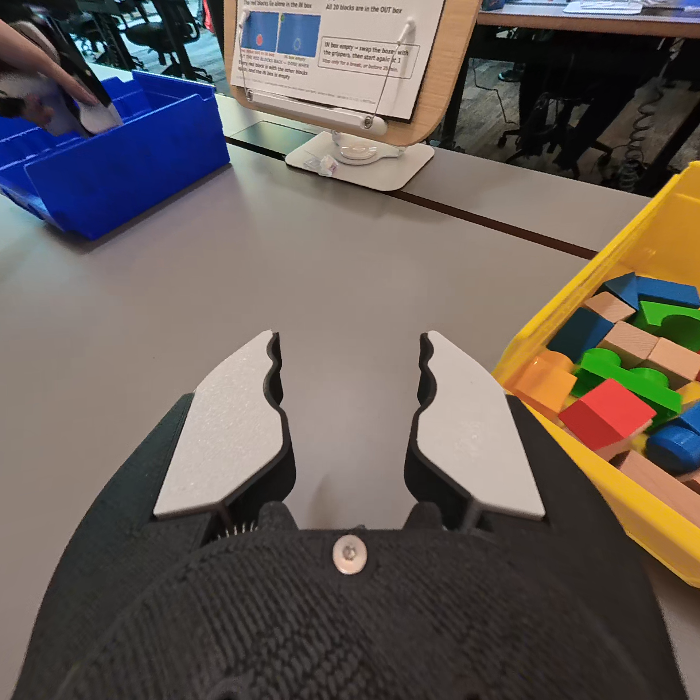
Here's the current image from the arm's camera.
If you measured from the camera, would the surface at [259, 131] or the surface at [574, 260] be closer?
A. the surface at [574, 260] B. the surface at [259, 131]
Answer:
A
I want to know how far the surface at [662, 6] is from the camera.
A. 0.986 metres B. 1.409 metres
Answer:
A
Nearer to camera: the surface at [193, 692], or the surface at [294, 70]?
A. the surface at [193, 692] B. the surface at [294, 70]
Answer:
A
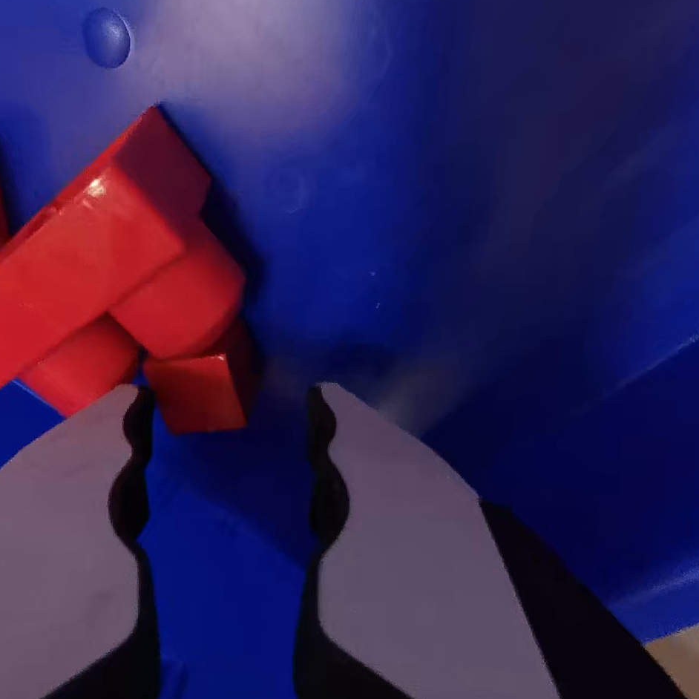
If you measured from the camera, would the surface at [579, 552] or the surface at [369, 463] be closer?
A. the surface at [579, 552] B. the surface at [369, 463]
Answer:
B
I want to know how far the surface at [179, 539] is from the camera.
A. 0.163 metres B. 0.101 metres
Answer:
A
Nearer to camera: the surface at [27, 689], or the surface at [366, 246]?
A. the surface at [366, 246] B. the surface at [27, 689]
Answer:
B
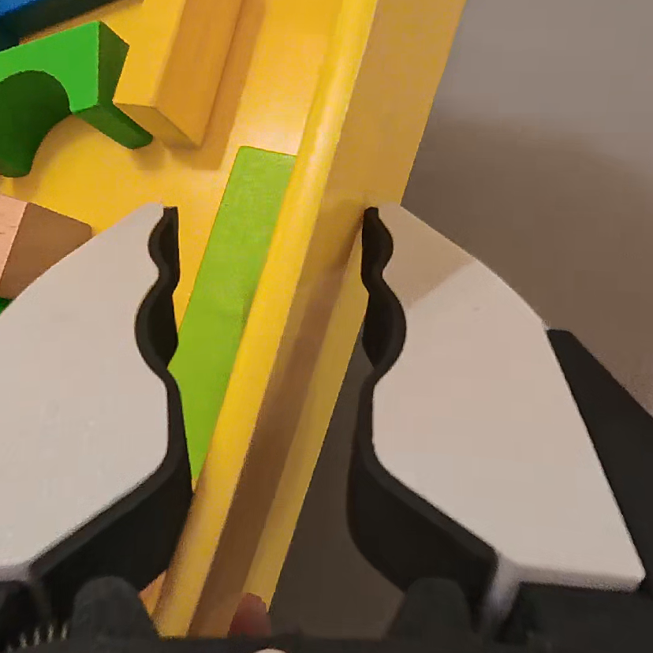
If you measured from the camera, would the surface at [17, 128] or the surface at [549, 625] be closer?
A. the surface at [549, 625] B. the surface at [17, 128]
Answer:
A
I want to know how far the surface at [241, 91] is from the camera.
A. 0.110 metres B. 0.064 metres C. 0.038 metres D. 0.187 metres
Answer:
D
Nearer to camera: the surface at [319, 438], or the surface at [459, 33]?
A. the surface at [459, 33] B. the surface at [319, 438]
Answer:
B
